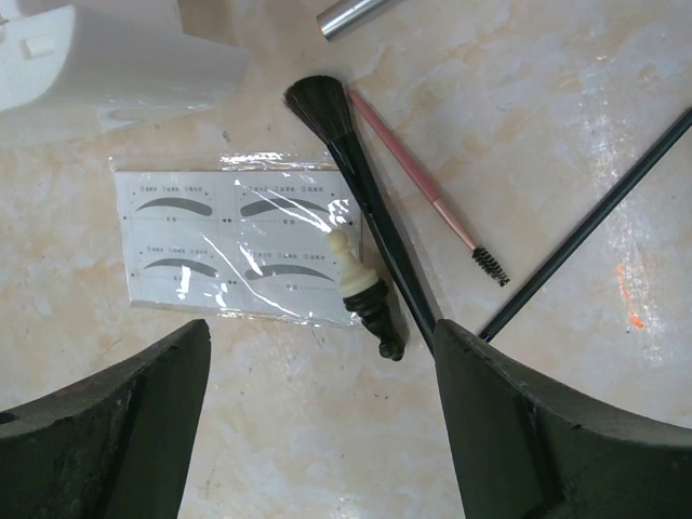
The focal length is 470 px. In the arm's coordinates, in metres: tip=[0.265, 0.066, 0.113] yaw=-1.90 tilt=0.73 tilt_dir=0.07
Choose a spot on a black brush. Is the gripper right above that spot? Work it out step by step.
Black brush: pixel (316, 102)
Where the gripper would land: (384, 269)
Offset right in the picture ≈ -0.034 m
Offset up in the picture ≈ 0.080 m
Picture right, in the arm's axes = (cos(yaw), sin(yaw)) = (cos(-1.90), sin(-1.90)) = (-0.323, -0.946)
Picture up, in the arm's axes = (-sin(yaw), cos(yaw)) = (0.946, -0.323)
Move = offset right × picture right + offset up × picture up = -0.034 × (-0.323, -0.946) + 0.080 × (0.946, -0.323) = (0.087, 0.006) m
New position = tip + move = (0.265, 0.066) + (0.087, 0.006) = (0.352, 0.072) m
Length of the move = √(0.087² + 0.006²) = 0.087 m
Lined up (within 0.02 m)? 0.087 ≥ 0.02, so no
